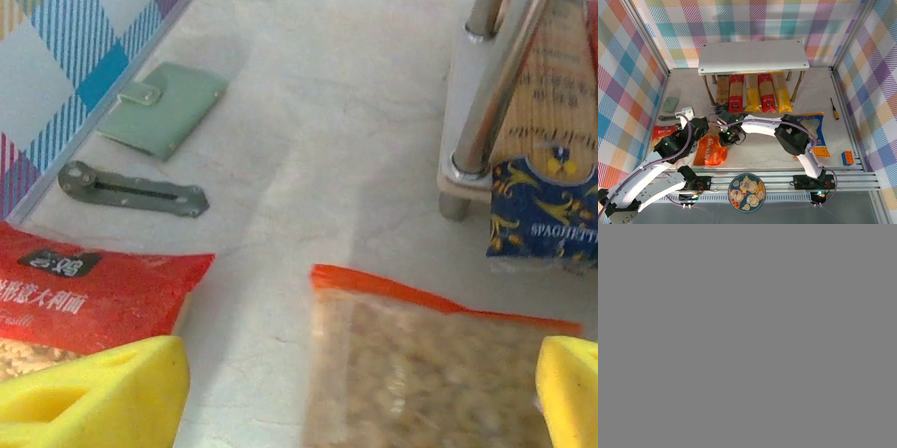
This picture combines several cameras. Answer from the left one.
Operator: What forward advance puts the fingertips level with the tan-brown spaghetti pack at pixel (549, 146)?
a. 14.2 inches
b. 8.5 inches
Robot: b
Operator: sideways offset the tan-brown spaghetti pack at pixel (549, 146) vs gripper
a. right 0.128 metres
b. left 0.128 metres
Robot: a
